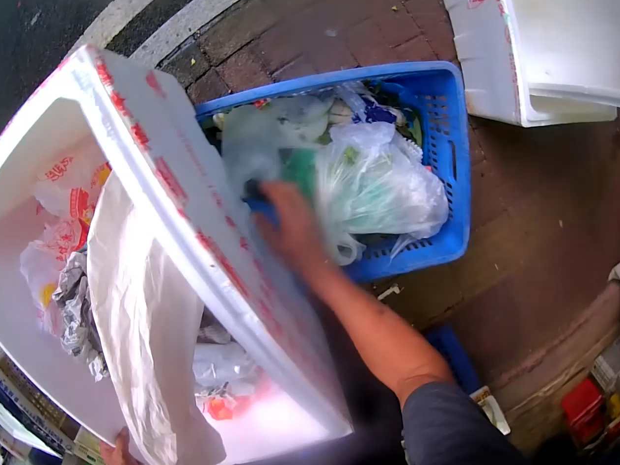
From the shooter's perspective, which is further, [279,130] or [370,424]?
[279,130]

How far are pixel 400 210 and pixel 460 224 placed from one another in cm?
14.3

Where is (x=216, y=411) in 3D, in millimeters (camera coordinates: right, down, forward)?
(-171, 329, 463)

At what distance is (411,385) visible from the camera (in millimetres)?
347

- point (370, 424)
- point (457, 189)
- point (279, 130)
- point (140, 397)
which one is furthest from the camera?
point (279, 130)

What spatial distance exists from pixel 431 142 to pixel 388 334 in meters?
0.475

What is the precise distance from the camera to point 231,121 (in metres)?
0.600

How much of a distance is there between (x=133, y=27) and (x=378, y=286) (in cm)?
129.2

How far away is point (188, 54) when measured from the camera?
716 mm

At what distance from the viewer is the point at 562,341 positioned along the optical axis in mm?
1182

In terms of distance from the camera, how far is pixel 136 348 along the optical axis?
7.94 inches

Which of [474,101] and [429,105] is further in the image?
[474,101]

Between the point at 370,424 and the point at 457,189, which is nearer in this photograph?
the point at 370,424

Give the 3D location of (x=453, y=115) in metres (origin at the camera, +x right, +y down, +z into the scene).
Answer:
(0.274, -0.221, 0.496)

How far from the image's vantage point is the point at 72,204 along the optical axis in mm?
313

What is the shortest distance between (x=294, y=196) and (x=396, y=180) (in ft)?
0.892

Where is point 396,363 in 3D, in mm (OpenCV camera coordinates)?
(119, 180, 374)

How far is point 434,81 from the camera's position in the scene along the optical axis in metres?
0.552

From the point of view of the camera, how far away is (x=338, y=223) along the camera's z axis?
581 mm

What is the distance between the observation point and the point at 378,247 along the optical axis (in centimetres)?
67.8

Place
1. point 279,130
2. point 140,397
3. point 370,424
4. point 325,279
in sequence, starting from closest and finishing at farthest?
point 140,397 < point 325,279 < point 370,424 < point 279,130

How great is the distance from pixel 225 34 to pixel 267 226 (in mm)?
646

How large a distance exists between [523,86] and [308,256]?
2.008 feet
